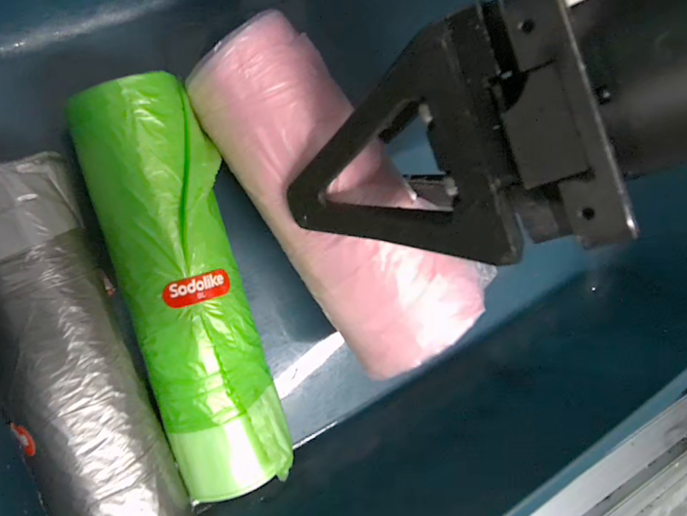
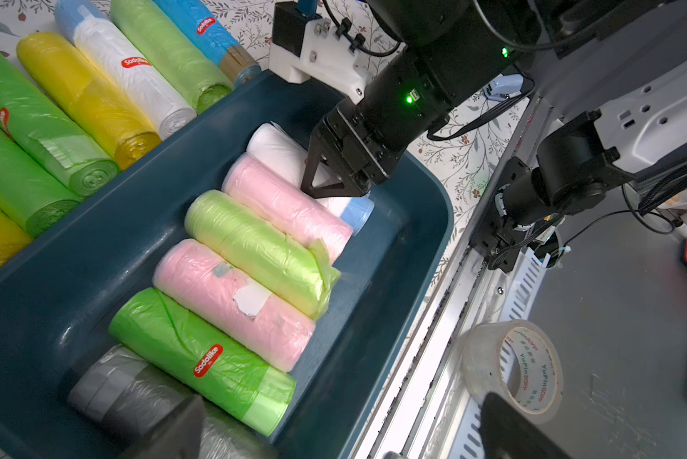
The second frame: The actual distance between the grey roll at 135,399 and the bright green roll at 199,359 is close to 0.045 m.
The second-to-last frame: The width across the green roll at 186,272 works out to 0.041 m.
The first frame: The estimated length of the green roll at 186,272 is 0.143 m.
